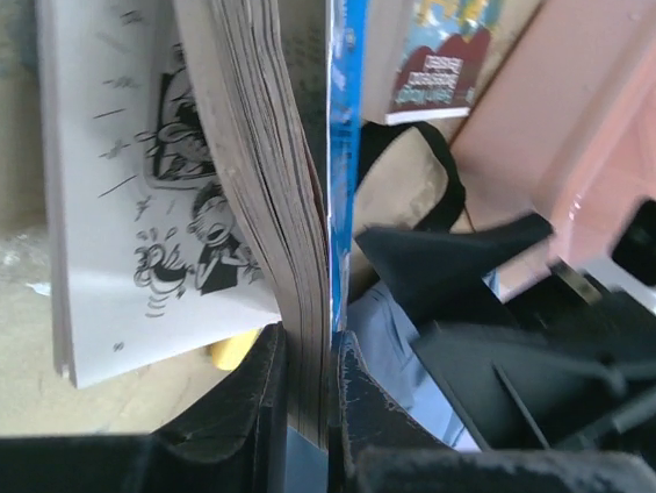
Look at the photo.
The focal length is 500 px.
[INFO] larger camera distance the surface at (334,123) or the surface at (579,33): The surface at (579,33).
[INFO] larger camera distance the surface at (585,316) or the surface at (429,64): The surface at (429,64).
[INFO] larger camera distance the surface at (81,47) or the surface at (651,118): The surface at (651,118).
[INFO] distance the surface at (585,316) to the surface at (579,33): 278 millimetres.
